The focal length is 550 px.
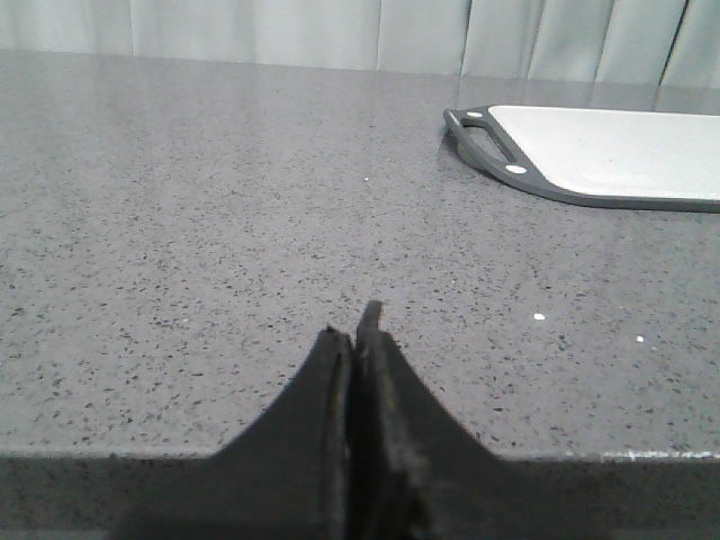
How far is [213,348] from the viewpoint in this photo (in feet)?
0.730

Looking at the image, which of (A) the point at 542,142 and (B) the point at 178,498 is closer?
(B) the point at 178,498

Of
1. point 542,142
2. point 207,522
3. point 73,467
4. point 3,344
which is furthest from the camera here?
point 542,142

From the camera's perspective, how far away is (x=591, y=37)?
0.745 meters

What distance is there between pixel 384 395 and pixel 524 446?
0.118 meters

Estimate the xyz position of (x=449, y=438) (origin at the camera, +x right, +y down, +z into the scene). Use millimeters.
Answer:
(12, 27, 78)

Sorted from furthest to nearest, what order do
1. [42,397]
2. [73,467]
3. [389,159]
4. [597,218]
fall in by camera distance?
[389,159]
[597,218]
[42,397]
[73,467]

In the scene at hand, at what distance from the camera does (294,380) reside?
9.6 cm

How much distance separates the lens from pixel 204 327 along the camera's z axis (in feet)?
0.767

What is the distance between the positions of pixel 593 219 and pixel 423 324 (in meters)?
0.173

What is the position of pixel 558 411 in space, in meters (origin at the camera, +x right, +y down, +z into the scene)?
(0.072, 0.061, 0.203)

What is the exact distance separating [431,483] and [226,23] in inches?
29.04

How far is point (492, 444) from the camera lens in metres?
0.187

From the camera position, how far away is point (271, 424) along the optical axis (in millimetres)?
79

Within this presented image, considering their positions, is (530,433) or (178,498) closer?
(178,498)

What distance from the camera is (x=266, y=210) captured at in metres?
0.338

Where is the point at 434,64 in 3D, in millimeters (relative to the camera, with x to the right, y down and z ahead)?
(99, -242, 742)

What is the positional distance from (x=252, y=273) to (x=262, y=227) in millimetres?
51

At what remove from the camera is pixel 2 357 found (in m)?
0.210

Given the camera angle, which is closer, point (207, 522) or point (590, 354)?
point (207, 522)

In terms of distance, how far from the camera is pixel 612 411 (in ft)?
0.672

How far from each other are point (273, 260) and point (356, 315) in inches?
2.44

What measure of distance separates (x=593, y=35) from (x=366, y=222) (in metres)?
0.579
